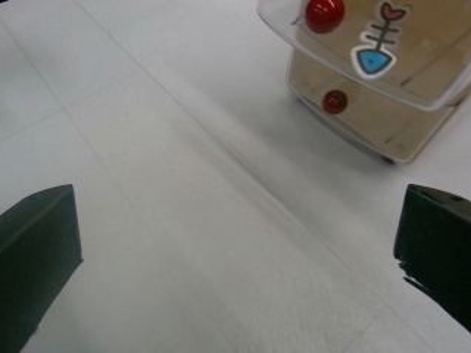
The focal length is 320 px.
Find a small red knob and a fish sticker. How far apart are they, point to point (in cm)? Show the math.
Small red knob: pixel (317, 22), depth: about 14.1 cm
Fish sticker: pixel (373, 59), depth: about 16.6 cm
Difference across the image: about 3.9 cm
Depth difference = 16.6 - 14.1 = 2.5 cm
Distance = sqrt(difference across the image^2 + depth difference^2) = sqrt(3.9^2 + 2.5^2) = 4.6 cm
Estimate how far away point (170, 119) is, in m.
0.298
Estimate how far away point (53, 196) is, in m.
0.079
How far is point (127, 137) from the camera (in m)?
0.289
